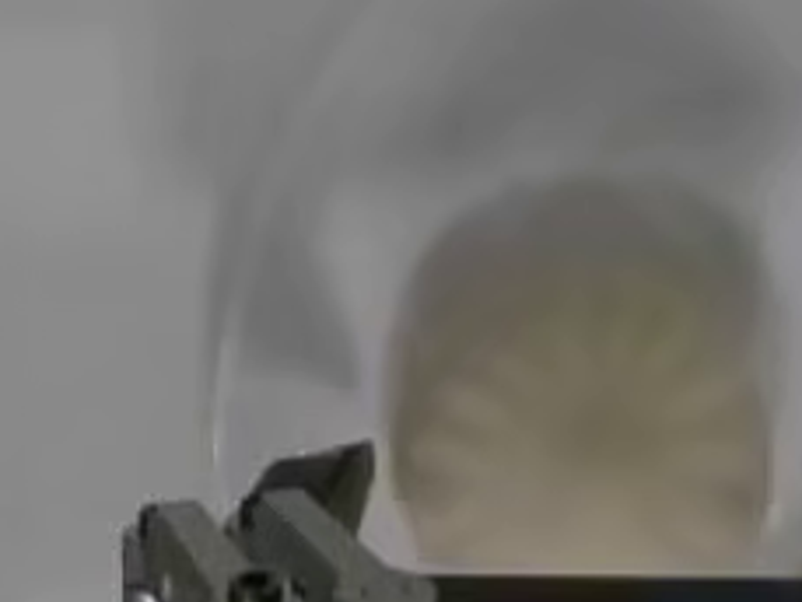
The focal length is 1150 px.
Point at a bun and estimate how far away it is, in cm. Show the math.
Pixel: (583, 369)
Edge pixels: (390, 376), (772, 376)
Size in pixels = 772 − 390 = 382 px
True size ≈ 8.7 cm
Depth = focal length × true size ÷ size in pixels = 1150 × 8.7 ÷ 382 = 26.2 cm
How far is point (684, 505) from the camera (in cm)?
26.9
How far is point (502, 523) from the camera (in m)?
0.270
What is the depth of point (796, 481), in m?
0.266
